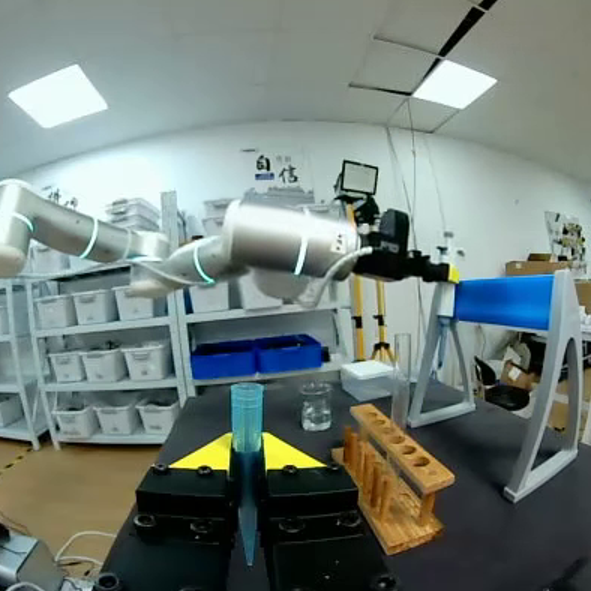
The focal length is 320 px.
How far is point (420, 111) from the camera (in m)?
2.14
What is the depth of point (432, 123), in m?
2.32
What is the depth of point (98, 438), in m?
2.07
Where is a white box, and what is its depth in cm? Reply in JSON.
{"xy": [147, 360], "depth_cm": 203.0}
